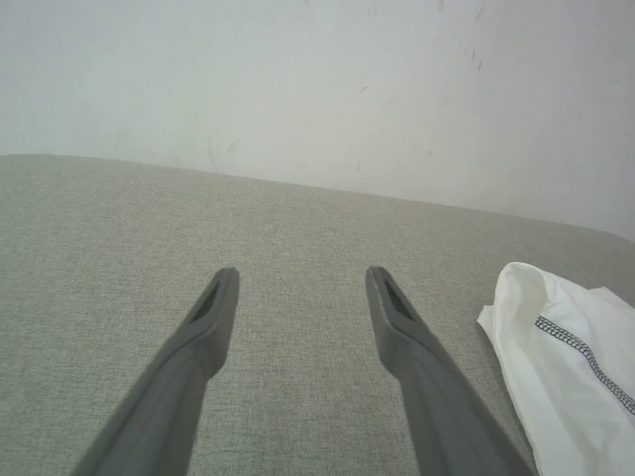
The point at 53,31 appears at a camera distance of 16.9 inches.
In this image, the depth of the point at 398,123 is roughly 22.2 inches.
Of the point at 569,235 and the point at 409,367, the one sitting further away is the point at 569,235.
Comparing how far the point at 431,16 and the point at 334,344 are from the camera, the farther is the point at 431,16.
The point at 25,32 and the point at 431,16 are 22.9 inches apart.
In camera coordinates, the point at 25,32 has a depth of 16.8 inches.
